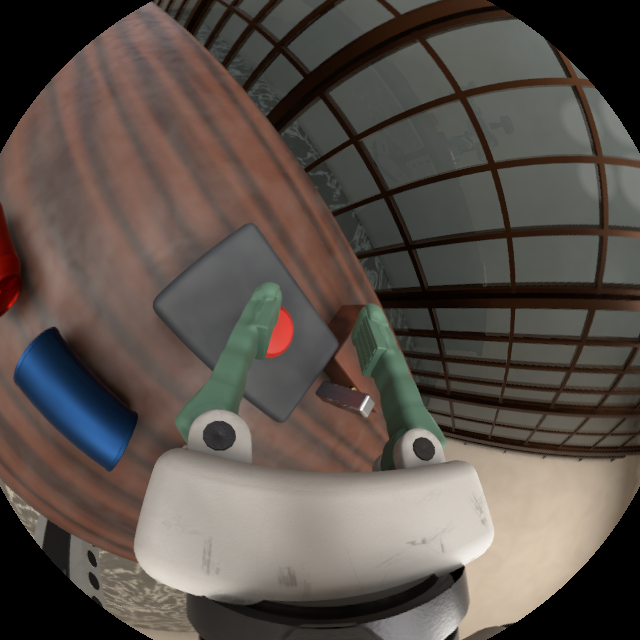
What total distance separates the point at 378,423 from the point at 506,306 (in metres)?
0.807

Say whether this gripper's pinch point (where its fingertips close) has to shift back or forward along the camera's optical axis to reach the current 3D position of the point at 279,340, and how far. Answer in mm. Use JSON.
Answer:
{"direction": "forward", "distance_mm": 36}

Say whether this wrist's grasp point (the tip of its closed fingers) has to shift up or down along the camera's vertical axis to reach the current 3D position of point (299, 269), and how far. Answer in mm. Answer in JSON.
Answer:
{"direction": "up", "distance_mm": 58}

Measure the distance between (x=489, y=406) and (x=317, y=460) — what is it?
166.1cm

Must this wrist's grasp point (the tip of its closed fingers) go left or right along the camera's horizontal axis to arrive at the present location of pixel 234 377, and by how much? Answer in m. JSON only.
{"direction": "left", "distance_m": 0.029}

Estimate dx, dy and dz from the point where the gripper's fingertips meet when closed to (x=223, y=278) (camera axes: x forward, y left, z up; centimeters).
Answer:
(1.5, 7.2, 2.8)

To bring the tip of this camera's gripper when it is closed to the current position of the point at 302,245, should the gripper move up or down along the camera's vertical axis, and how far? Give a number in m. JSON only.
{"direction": "up", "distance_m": 0.090}

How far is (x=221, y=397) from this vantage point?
2.42 inches

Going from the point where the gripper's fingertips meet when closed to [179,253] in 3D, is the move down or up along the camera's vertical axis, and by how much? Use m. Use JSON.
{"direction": "up", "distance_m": 0.058}

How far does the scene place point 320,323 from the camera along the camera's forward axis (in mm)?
216

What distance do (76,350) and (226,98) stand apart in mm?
340

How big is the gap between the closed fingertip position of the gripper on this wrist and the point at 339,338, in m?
0.122

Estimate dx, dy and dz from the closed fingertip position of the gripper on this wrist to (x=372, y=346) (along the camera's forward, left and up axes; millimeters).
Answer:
(-28, -28, -17)

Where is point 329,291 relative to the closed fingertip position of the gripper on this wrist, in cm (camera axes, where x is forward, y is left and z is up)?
(15.8, -1.4, 3.5)

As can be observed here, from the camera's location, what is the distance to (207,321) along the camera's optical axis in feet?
0.470

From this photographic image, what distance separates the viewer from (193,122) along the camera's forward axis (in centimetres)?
14.6

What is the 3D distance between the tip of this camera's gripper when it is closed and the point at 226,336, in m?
0.074

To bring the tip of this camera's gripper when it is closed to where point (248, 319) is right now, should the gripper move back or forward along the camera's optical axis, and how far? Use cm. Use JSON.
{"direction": "back", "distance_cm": 3.6}

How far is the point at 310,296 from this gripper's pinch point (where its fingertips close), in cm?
13.9

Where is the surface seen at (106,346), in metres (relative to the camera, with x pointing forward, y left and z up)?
(0.121, 0.183, -0.023)
